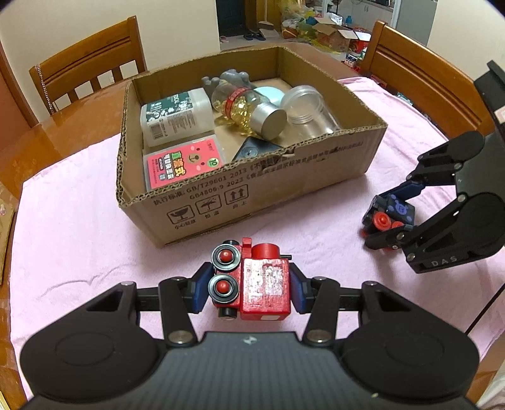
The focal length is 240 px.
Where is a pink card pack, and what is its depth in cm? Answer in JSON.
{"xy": [185, 161], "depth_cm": 23.6}
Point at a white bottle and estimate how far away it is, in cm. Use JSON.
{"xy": [177, 117], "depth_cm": 23.5}
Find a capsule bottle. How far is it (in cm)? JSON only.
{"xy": [249, 110], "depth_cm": 24.0}
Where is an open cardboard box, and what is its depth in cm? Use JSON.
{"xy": [252, 186], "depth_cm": 19.2}
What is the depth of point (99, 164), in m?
0.280
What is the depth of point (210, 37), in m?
1.586
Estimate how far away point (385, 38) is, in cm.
38.7
